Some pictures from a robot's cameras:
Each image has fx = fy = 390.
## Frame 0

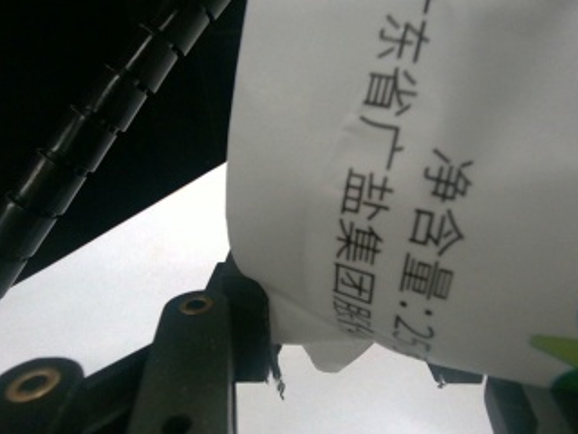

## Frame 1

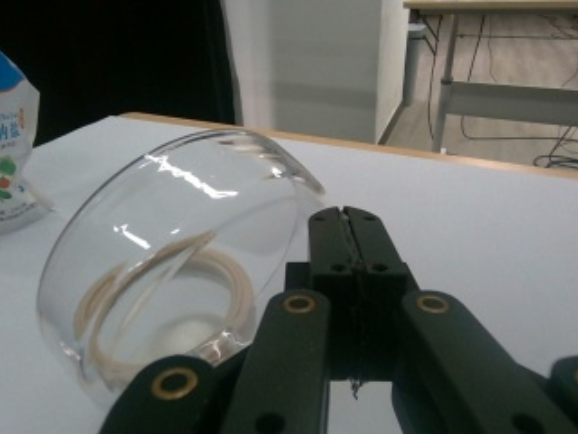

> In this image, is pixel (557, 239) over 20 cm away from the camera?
Yes.
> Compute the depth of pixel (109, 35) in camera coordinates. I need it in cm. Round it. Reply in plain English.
Approximately 131 cm.
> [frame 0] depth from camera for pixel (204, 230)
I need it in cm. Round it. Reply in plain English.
I'd say 42 cm.
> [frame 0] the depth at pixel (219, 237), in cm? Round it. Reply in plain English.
Somewhere near 40 cm.
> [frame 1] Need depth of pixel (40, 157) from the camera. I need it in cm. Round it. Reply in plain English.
54 cm or so.
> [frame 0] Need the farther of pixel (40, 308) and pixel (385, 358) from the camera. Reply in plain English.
Pixel (40, 308) is the farther one.
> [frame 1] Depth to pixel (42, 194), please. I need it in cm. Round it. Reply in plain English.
46 cm or so.
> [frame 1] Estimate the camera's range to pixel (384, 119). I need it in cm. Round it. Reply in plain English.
198 cm, roughly.
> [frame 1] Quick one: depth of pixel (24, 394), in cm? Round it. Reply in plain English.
About 25 cm from the camera.
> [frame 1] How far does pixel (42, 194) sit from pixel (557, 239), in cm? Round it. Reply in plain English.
approx 53 cm
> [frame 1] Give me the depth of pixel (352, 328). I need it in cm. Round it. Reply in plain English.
8 cm or so.
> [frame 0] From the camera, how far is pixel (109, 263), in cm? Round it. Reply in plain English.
That's 38 cm.
